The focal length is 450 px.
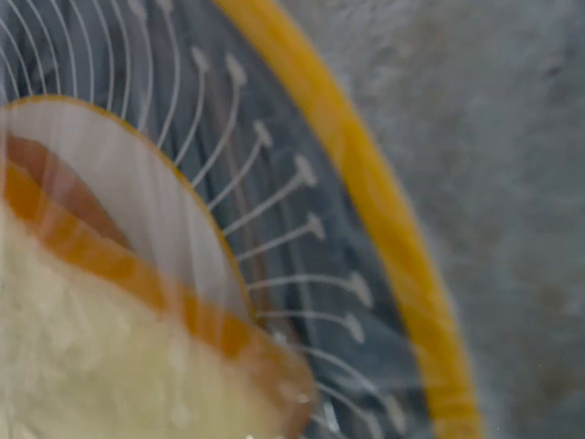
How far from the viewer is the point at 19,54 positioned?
3.38 inches

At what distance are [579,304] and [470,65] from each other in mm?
38

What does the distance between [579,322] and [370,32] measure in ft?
0.174

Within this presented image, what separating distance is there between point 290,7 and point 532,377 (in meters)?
0.072

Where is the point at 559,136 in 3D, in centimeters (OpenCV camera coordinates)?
(3.5, -1.1, 8.4)

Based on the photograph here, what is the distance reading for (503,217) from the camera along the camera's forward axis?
0.289 feet

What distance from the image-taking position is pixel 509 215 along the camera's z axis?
3.46 inches

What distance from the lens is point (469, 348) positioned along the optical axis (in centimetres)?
9.4

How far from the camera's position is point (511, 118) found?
0.280 feet

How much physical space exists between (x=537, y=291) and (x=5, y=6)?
0.107 m

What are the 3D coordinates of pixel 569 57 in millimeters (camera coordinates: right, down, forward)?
(35, -20, 82)

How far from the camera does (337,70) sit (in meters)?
0.091

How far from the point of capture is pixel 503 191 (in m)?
0.087

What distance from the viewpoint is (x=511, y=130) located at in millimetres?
86

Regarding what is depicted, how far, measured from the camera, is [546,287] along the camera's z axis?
88mm

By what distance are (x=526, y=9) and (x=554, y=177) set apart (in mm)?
23

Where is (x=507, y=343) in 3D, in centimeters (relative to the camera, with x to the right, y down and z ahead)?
(3.3, 2.0, 9.2)

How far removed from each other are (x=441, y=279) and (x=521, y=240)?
0.040 feet
